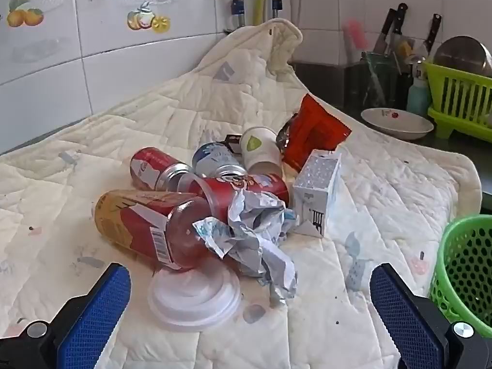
In the photo, is the white plastic lid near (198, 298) right or left of the red snack bag near (314, 128)? Answer in JSON.
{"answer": "left"}

The white plastic lid doesn't move, so does the red snack bag near (314, 128) have to travel farther from the camera or closer to the camera to get to it? Answer in JSON.
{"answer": "closer"}

Which way in the image, up or down, should the robot move the white carton near (316, 182) to put it at the white plastic lid? Answer in JSON.
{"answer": "down"}

What displacement of the paper cup near (260, 150), in camera-frame left/right, up/down and forward/back, would make it coincide with the white plastic lid near (198, 298)? Report lengths in inches. Round it. Count right and up and forward as positive. Answer in JSON.
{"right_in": -2, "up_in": -6, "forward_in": -7}

Toward the red snack bag near (314, 128) in the image: is the white plastic lid moved up or down? Answer in JSON.
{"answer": "up"}

Can you tell me if the white plastic lid is right or left of the white carton near (316, 182) in this shot? Answer in JSON.
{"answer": "left"}

Is the 1 inch finger gap wide enough to fit the white carton near (316, 182)? Answer in JSON.
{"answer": false}

